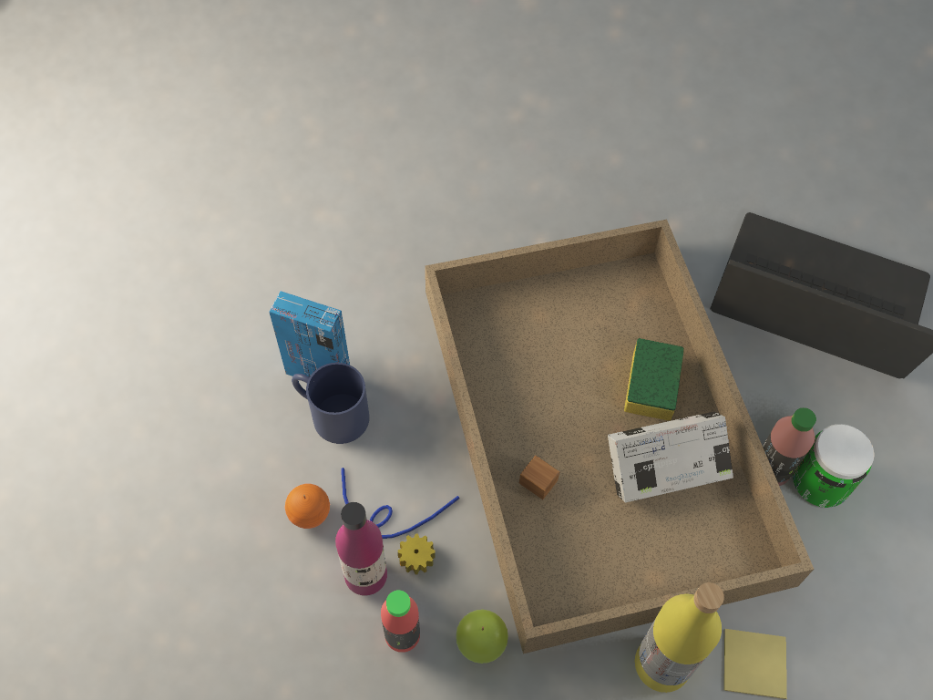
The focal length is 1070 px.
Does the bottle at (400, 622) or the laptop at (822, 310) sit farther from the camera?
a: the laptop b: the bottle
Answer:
a: the laptop
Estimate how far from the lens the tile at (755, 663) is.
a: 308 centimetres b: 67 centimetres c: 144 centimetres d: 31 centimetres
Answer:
c: 144 centimetres
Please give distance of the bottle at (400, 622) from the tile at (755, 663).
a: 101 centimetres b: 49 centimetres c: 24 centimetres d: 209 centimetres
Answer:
b: 49 centimetres
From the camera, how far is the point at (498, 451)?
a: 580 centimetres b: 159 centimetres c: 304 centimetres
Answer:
b: 159 centimetres
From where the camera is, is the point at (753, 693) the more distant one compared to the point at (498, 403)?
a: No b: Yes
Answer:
a: No
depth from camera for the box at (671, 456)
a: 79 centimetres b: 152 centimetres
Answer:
b: 152 centimetres
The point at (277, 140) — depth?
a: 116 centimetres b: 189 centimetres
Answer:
b: 189 centimetres
